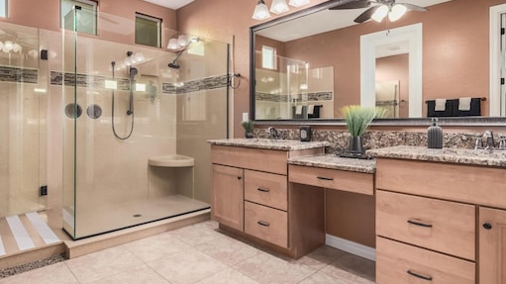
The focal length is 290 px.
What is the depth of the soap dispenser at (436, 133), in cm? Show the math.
Endpoints: (435, 117), (435, 149)
Real span ≈ 19.8 cm
Apparent span = 149 - 117 = 32 px
Distance from the camera = focal length * real span / apparent span = 290 * 19.8 / 32 = 179.4 cm
